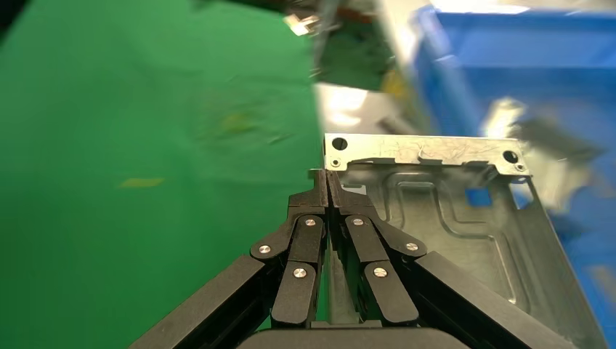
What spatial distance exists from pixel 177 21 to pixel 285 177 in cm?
41.2

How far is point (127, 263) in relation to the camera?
399 mm

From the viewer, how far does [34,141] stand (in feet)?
1.458

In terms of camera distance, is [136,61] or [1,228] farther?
[136,61]

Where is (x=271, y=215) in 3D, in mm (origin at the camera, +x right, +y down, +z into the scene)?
(-59, 57, 486)

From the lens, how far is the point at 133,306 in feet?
1.238

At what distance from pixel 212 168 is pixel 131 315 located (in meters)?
0.227

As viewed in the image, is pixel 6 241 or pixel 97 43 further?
pixel 97 43

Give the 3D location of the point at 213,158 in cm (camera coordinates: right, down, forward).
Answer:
(-15.6, -3.1, 50.9)

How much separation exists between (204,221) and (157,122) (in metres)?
0.191

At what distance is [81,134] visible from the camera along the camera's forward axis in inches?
18.45

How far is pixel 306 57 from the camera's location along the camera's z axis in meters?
0.698

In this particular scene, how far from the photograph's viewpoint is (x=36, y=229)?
15.33 inches

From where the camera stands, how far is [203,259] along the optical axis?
0.427 m

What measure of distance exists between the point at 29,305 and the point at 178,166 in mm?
236

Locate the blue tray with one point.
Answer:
[523, 65]

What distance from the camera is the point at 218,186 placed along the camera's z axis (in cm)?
48.7

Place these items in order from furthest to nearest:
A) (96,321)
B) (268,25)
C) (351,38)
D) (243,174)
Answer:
(351,38) → (268,25) → (243,174) → (96,321)
